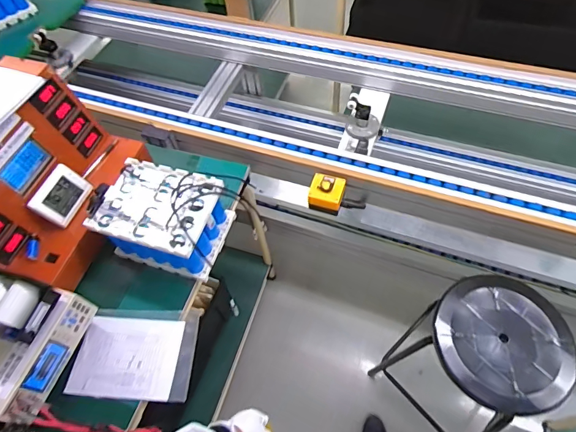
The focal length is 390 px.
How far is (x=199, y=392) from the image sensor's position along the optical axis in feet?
4.29

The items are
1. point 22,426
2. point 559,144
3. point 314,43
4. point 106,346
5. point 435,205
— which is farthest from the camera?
point 559,144

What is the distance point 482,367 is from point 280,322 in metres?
0.97

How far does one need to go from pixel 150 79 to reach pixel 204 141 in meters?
0.78

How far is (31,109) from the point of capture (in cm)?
78.6

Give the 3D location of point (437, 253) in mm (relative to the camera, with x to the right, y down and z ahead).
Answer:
(472, 113, 1230)

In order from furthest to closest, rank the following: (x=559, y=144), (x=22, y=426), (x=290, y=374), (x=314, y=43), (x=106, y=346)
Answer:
(x=559, y=144), (x=290, y=374), (x=314, y=43), (x=106, y=346), (x=22, y=426)

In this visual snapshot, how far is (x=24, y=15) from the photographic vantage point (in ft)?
4.42

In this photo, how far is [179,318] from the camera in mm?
842

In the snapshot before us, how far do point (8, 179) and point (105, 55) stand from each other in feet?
5.16

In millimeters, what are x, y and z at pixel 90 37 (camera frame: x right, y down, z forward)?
(-761, -693, 1462)

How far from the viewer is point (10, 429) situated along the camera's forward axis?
0.71m

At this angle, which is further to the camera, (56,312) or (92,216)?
(92,216)

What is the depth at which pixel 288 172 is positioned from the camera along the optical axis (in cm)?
113.2

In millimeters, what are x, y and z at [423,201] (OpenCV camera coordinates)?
(361, -42, 1027)

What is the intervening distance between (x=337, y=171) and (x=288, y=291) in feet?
2.87

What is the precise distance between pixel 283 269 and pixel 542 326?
992mm

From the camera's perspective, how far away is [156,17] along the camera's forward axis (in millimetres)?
1455

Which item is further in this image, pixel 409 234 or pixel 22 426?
pixel 409 234

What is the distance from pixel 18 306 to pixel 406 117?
6.670ft

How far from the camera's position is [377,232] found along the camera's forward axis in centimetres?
131.3

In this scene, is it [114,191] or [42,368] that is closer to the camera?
[42,368]

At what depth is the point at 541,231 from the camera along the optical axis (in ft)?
3.12
